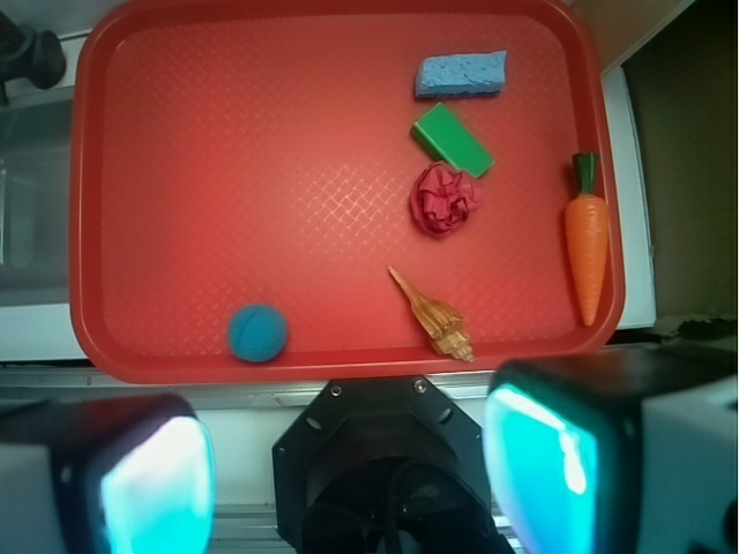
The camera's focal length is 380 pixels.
Point to a ball, then give the depth in inches. If it isn't there, say "null". (258, 332), 9.9 in
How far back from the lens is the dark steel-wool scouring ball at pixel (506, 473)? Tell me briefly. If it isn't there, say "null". null
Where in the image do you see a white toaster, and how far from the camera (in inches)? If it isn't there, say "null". null
